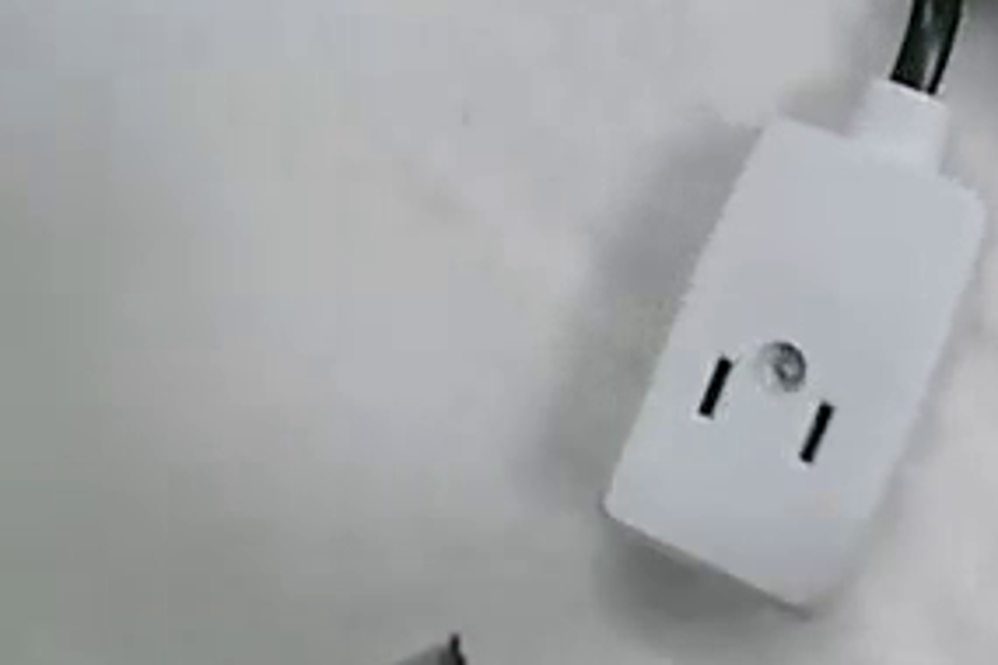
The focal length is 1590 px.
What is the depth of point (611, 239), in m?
0.174
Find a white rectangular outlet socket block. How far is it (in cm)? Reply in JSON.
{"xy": [835, 267], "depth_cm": 16.7}
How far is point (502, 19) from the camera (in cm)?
17.1
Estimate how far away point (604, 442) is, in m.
0.181
